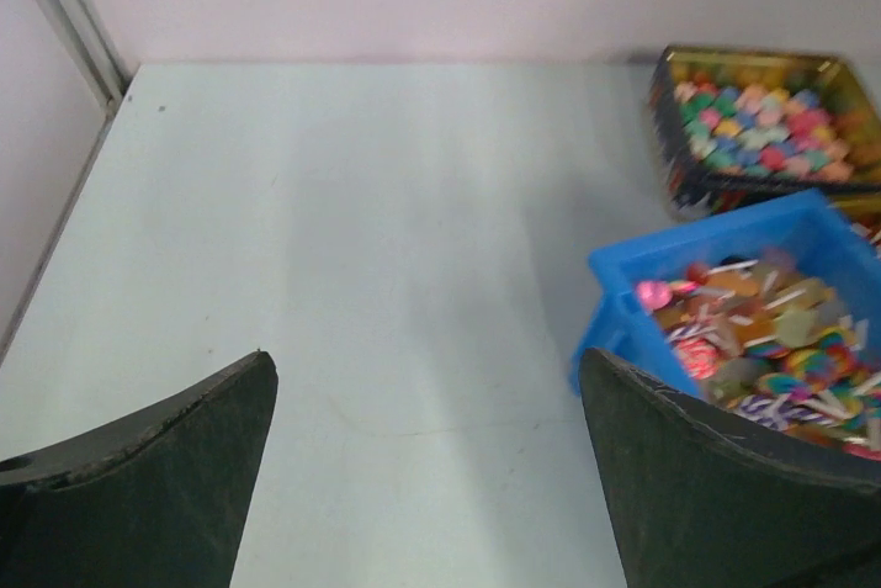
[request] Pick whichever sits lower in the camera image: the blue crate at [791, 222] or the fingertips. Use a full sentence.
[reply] In the camera image, the fingertips appear lower than the blue crate at [791, 222].
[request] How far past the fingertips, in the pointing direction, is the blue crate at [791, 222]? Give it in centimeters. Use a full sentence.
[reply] To be level with the blue crate at [791, 222], the gripper must still advance 15.0 cm.
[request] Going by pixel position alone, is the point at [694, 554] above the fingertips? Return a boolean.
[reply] False.
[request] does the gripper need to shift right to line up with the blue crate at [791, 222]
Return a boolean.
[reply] true
